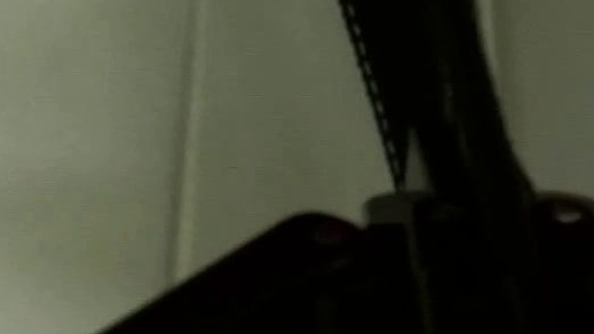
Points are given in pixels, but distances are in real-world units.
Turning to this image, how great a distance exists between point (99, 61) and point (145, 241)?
0.161ft

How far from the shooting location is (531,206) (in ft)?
0.433

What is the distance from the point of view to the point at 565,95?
0.714 feet

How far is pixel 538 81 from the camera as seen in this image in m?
0.218

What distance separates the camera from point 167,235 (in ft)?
0.670

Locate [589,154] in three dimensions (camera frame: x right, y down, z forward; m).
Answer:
(0.074, -0.003, 0.213)

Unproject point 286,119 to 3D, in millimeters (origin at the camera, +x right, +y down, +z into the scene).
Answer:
(-3, -12, 214)

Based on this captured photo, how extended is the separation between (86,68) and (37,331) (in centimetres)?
6.6

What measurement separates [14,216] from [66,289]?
2.2 centimetres

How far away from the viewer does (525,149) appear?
0.213 m

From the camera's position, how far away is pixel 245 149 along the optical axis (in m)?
0.211

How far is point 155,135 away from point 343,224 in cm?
9.8

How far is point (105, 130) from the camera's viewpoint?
210mm

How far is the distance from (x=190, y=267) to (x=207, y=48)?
0.057m

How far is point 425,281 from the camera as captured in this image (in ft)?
0.344

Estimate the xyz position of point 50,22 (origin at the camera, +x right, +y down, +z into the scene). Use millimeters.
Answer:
(-65, -38, 218)

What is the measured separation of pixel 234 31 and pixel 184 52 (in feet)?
0.046

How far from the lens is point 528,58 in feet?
0.723
